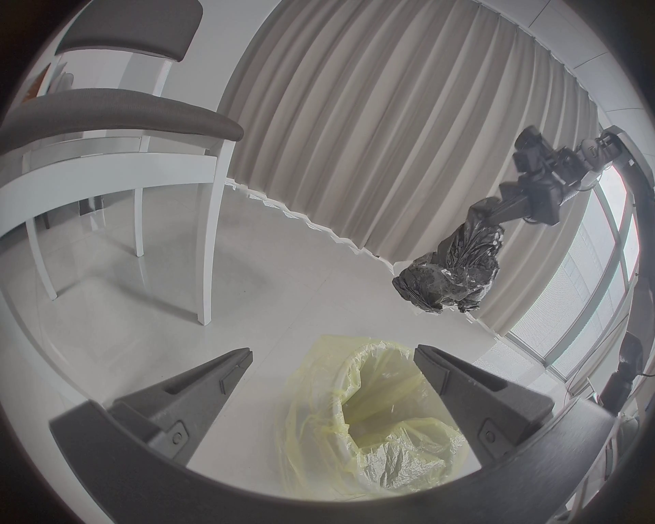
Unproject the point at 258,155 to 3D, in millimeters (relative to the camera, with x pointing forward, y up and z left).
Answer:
(1294, 907, 584)

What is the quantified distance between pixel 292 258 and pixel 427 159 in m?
1.084

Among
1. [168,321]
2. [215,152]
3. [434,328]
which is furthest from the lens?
[434,328]

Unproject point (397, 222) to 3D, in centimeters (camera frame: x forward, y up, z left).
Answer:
(121.0, 29.3, -50.8)

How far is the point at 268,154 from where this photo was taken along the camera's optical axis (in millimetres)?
1296

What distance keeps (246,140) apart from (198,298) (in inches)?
62.88

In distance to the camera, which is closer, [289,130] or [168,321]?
[168,321]

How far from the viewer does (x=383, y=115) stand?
999 millimetres

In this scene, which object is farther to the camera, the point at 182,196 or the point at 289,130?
the point at 289,130

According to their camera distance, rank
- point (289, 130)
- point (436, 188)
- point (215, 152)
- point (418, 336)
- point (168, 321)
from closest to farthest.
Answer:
point (215, 152)
point (168, 321)
point (418, 336)
point (436, 188)
point (289, 130)

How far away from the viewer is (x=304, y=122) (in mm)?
1138

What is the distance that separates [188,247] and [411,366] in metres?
0.792

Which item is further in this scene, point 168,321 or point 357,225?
point 357,225

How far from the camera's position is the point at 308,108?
3.551 ft

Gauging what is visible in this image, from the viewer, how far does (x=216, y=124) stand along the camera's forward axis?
0.508 ft

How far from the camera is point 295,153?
1.253 metres

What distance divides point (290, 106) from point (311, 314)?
5.086ft

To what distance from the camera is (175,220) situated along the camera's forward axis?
26.22 inches

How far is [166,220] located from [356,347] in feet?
3.061

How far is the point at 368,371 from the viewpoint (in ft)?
0.869

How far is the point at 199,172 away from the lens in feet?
0.629

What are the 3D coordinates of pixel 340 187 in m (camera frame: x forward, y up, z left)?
(1.250, 0.561, -0.099)

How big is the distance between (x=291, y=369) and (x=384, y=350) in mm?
258
